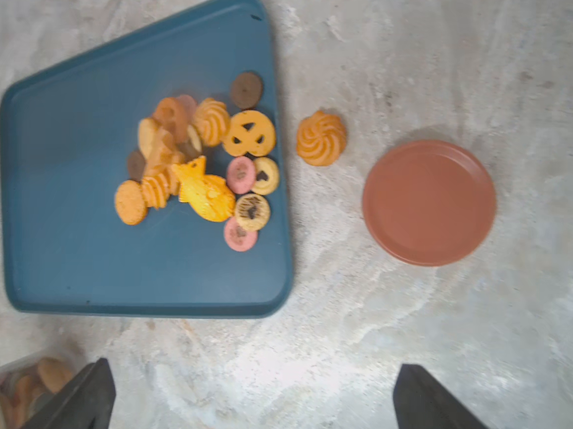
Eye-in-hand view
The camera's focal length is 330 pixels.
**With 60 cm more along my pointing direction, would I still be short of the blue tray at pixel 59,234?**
No.

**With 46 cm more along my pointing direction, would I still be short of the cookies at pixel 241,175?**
No.

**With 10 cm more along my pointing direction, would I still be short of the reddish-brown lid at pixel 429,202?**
Yes.

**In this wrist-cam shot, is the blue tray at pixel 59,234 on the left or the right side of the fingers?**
left

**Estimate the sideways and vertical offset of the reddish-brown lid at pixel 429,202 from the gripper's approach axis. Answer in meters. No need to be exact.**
0.12 right / 0.02 down

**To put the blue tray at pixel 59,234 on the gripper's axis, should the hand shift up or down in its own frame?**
down

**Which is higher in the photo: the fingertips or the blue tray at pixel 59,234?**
The blue tray at pixel 59,234.

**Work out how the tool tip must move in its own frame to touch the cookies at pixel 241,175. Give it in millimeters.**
12 left / 32 down / 202 forward

